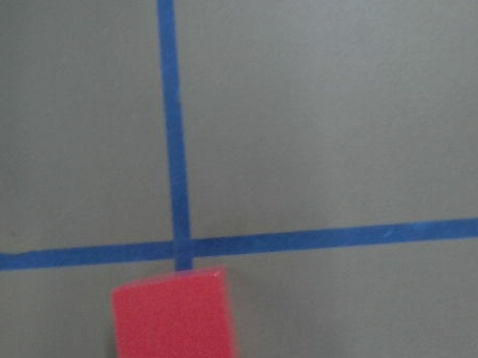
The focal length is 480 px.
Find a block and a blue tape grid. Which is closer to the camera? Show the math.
Block: at (173, 324), depth ≈ 21.3 cm
Blue tape grid: at (183, 248), depth ≈ 26.6 cm
Comparison: 21.3 < 26.6
Closer to the camera: block
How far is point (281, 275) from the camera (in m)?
0.259
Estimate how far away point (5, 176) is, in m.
0.283
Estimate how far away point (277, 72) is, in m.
0.274
